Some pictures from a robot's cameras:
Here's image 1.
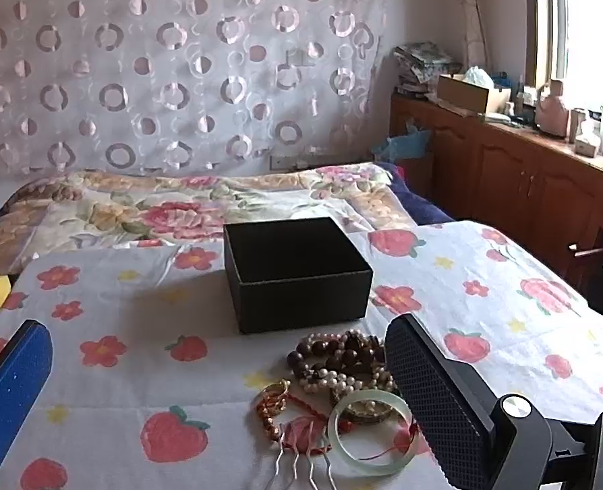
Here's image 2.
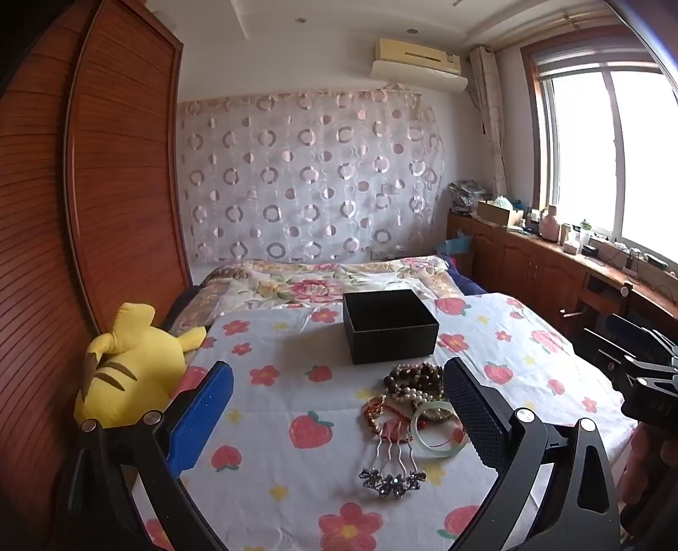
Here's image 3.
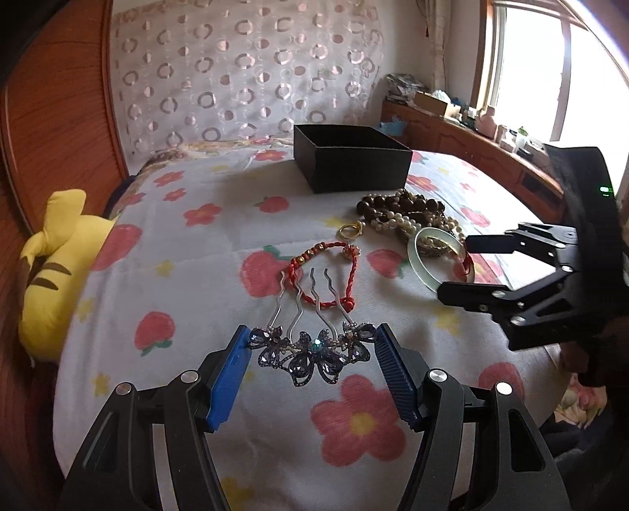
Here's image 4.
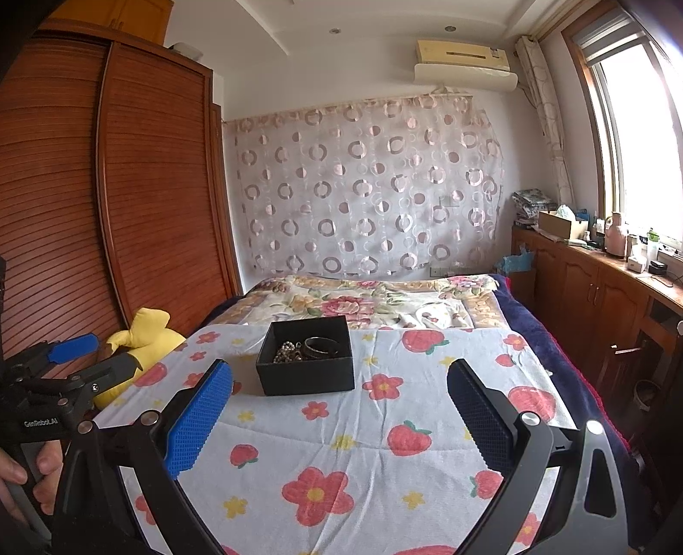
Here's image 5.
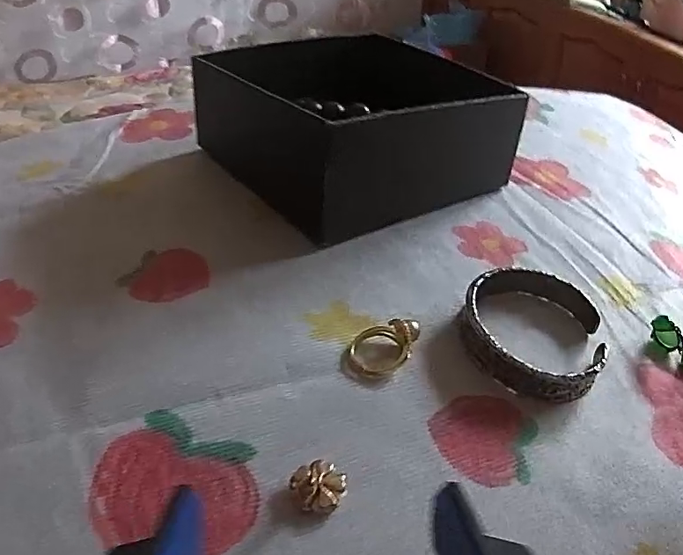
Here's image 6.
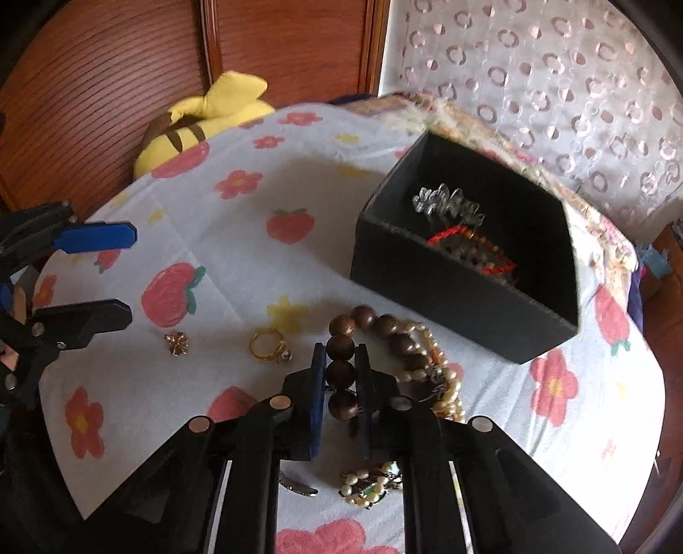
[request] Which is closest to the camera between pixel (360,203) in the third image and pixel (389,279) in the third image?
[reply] pixel (389,279) in the third image
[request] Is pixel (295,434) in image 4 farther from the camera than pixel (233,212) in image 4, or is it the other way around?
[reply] pixel (233,212) in image 4
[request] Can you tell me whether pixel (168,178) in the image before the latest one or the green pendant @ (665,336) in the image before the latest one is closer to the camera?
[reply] the green pendant @ (665,336) in the image before the latest one
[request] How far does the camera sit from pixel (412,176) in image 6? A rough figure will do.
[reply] 0.2 m
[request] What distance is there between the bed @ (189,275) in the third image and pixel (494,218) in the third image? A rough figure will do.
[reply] 0.4 m
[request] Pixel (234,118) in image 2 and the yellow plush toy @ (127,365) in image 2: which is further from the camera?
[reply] pixel (234,118) in image 2
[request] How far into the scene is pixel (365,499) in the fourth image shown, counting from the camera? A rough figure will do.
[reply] 0.2 m
